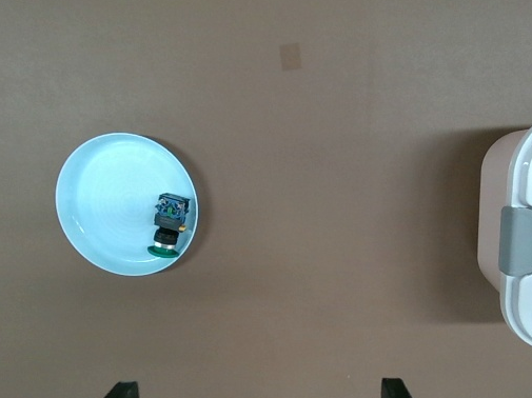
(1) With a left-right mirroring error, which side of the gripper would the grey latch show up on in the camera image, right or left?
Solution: left
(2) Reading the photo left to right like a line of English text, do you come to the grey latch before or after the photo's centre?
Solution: after
